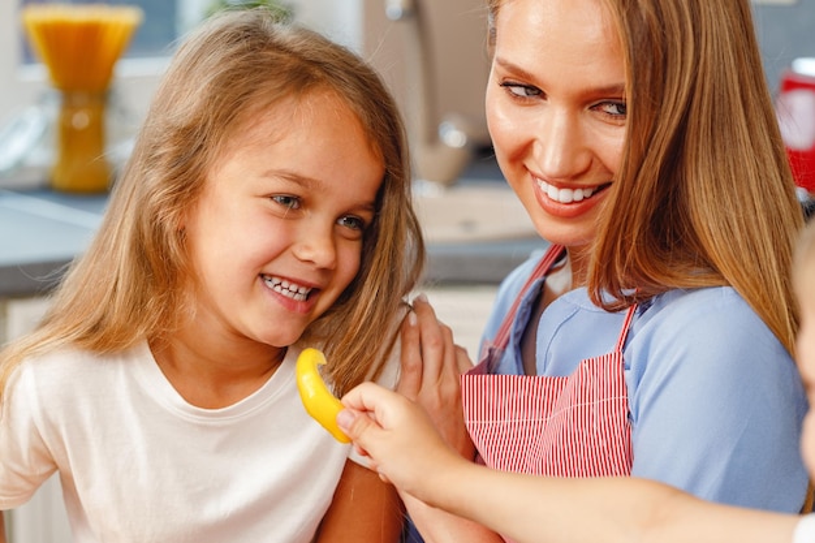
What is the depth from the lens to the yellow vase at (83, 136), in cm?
253.7
